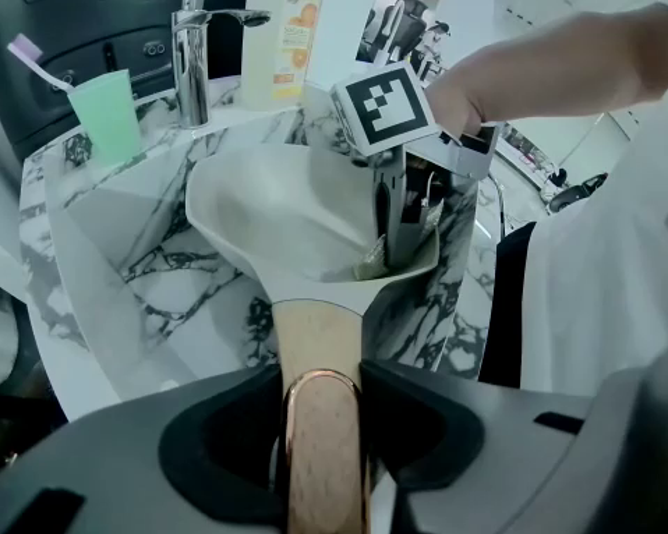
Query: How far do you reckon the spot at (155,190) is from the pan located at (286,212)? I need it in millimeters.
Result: 199
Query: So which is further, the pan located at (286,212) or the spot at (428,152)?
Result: pan located at (286,212)
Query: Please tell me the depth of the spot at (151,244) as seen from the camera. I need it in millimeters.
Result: 242
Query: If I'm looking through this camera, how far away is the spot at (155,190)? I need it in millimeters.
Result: 203
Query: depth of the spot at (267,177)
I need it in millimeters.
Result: 324
